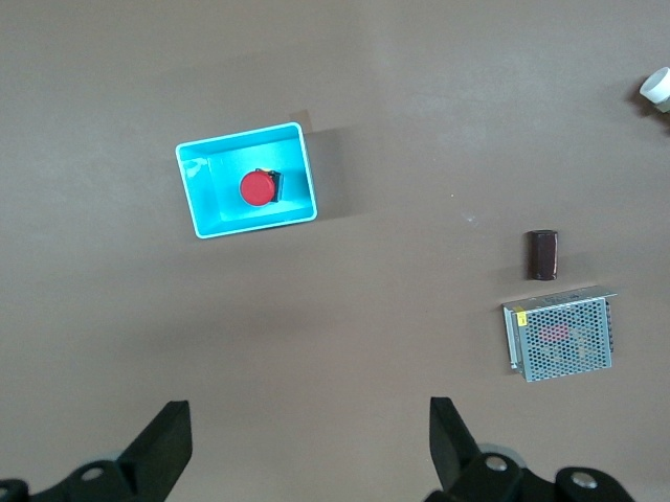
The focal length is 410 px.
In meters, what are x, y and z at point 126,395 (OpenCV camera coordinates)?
(-0.315, 0.209, 0.598)

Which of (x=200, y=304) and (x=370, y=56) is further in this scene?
(x=200, y=304)

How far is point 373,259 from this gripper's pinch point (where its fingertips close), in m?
0.383

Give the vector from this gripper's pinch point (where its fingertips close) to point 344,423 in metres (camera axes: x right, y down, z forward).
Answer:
(0.020, 0.183, 0.427)

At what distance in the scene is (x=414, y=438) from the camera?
1.939ft

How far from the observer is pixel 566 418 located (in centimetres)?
57.3

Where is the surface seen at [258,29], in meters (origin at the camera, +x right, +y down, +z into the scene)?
(-0.097, -0.273, 0.486)

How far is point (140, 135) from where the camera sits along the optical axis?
519 millimetres

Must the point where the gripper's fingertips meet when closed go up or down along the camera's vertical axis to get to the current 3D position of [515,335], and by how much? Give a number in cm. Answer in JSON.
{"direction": "down", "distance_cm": 4.2}

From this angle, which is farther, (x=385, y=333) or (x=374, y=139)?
(x=385, y=333)

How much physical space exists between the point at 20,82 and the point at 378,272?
51.9 centimetres

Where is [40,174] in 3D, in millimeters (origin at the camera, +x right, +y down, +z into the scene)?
(-397, -109, 535)

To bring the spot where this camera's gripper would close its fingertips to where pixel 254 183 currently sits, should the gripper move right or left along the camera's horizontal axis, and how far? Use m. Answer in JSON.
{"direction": "left", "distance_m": 0.081}

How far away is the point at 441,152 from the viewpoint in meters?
0.506

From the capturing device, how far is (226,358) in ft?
1.896

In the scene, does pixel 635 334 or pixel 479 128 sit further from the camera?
pixel 635 334

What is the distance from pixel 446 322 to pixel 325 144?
0.939 ft

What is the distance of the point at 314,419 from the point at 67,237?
16.94 inches

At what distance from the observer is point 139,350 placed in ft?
1.909

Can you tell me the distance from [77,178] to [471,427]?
2.115 feet

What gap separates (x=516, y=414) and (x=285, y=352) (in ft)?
1.120

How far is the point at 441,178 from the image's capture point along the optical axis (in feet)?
1.682

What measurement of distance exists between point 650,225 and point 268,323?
515 millimetres

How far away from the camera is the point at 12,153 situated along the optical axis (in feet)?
1.742

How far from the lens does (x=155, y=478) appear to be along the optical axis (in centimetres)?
12.1
